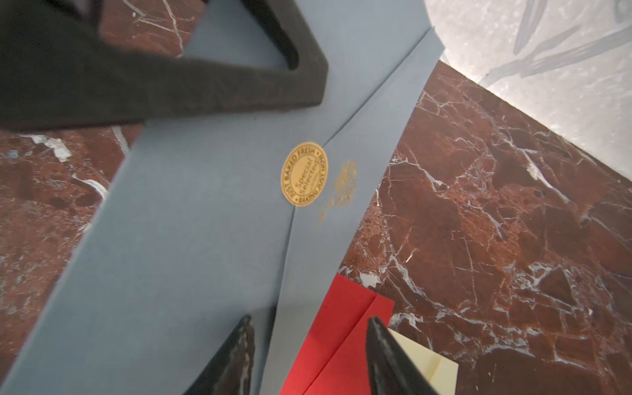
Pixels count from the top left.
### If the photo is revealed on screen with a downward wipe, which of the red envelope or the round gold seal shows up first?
the round gold seal

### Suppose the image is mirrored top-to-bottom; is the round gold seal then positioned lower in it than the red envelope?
yes

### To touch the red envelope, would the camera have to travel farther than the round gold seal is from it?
yes

